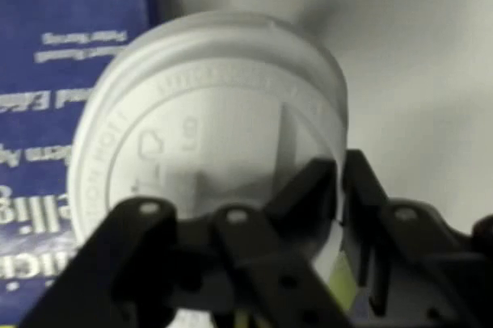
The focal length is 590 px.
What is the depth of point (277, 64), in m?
0.16
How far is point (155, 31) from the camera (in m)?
0.17
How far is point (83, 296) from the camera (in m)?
0.10
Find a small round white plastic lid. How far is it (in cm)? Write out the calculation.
Pixel: (215, 110)
Edge pixels: (73, 141), (344, 87)
Apparent span = sqrt((344 - 73)^2 + (141 - 87)^2) = 276 px
True span: about 7.9 cm
Distance from the camera = focal length * true span / apparent span = 590 * 7.9 / 276 = 16.9 cm
